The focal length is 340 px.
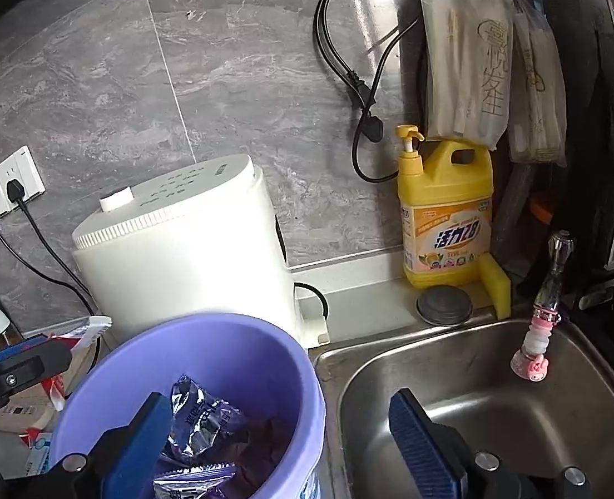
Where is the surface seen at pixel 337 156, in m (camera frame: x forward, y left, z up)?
(0.476, -0.044, 0.133)

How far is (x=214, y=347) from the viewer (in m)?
0.267

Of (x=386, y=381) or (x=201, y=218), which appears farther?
(x=386, y=381)

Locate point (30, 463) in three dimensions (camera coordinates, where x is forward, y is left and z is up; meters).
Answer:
(0.277, 0.373, -0.275)

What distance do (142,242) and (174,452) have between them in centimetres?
18.2

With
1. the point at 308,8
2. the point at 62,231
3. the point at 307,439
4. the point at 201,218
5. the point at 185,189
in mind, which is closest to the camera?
the point at 307,439

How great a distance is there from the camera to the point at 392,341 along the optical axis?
430 millimetres

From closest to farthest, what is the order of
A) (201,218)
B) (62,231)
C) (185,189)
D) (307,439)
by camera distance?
(307,439)
(201,218)
(185,189)
(62,231)

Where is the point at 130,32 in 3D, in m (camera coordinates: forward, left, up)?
(0.360, 0.231, 0.316)

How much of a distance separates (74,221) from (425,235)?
0.539m

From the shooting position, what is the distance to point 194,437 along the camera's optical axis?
0.821 feet

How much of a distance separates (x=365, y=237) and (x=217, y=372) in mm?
333

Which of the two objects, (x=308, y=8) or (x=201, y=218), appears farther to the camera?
(x=308, y=8)

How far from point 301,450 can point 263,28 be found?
46.7cm

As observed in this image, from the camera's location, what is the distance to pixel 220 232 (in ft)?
0.875

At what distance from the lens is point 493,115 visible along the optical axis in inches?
14.71

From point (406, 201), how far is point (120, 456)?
0.431 m

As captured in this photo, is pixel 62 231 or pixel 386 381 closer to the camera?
pixel 386 381

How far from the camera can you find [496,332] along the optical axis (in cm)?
42.2

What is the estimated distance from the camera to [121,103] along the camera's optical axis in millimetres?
403

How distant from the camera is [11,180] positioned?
39.6 centimetres

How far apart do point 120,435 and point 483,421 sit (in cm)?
52.9

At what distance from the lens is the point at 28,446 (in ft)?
1.061
